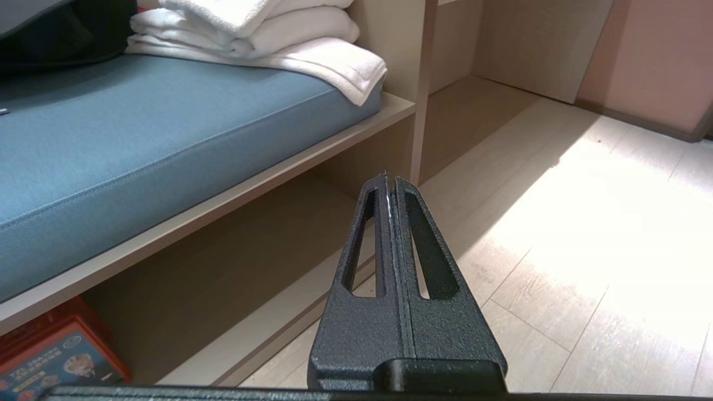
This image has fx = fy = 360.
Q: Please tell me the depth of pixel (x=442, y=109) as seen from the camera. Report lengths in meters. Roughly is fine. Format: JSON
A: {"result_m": 1.61}
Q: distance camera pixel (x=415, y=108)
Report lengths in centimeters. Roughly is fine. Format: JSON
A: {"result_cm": 73}
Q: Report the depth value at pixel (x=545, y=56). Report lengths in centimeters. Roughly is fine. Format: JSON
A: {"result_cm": 161}
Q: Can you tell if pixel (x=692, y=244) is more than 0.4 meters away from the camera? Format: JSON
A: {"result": true}
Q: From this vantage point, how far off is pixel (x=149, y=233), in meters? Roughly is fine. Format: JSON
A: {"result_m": 0.45}
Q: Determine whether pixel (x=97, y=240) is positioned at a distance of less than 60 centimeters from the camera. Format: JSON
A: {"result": true}
